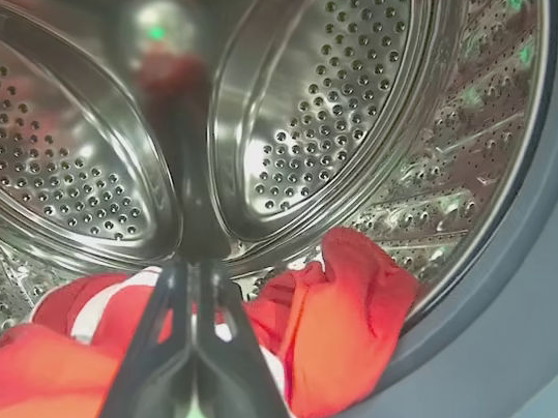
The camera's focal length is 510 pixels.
* **the steel drum at pixel x=27, y=131 depth from viewpoint (m):** 0.435
* **closer to viewer point x=523, y=198 vs point x=75, y=64:** point x=523, y=198
* **point x=124, y=177 depth value (m):** 0.469
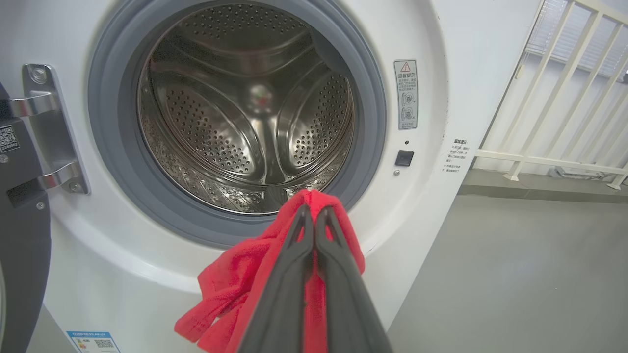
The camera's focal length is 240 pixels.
* **the door hinge at pixel x=49, y=127 depth from viewpoint (m):** 0.216
* **closer to viewer point x=367, y=143 vs point x=122, y=38:** point x=122, y=38
* **point x=399, y=126 depth value (m):** 0.300
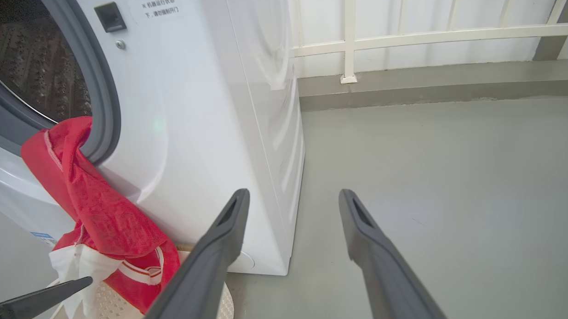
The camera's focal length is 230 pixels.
* **the drum at pixel x=38, y=63 depth from viewpoint (m):** 0.447
* **closer to viewer the grey gasket at pixel x=100, y=86 vs point x=165, y=266:** grey gasket at pixel x=100, y=86
* **point x=260, y=231 depth value (m):** 0.322
